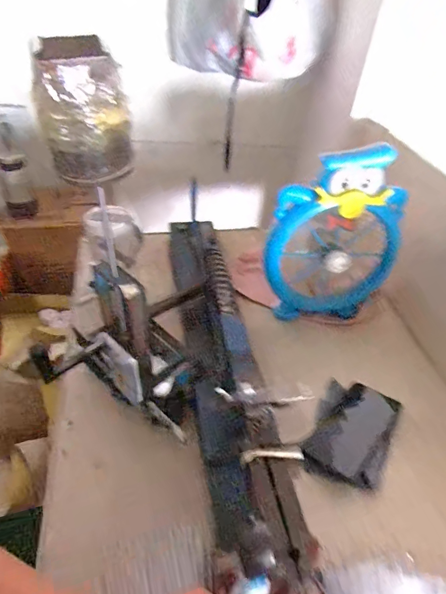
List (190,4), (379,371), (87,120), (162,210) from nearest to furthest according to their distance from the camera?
(87,120)
(379,371)
(190,4)
(162,210)

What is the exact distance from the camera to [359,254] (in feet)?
2.259

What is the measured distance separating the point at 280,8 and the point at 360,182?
1.177 feet

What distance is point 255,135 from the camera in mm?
1229

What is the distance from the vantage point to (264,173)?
1416 mm

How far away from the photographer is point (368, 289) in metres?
0.728

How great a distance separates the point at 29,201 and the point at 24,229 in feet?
0.270

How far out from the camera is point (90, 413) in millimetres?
583

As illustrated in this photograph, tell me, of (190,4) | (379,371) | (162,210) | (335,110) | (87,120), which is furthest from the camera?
(162,210)

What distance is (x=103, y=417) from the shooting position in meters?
0.581

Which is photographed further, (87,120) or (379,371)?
(379,371)

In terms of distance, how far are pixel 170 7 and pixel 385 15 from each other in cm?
46.6

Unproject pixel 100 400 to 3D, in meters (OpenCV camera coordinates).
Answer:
(-0.184, 0.155, 0.595)

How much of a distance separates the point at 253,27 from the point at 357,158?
326 mm

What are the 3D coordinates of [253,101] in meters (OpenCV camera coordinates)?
(0.083, -0.529, 1.072)

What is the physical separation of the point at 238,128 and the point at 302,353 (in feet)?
2.441

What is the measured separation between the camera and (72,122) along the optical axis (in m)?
0.259

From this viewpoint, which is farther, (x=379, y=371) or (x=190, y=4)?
(x=190, y=4)

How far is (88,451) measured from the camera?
55.5 cm

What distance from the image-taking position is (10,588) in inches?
11.95

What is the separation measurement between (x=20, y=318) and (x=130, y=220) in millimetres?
600

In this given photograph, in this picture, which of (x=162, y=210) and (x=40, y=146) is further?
(x=162, y=210)

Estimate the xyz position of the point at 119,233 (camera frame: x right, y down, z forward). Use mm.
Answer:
(-183, -112, 702)
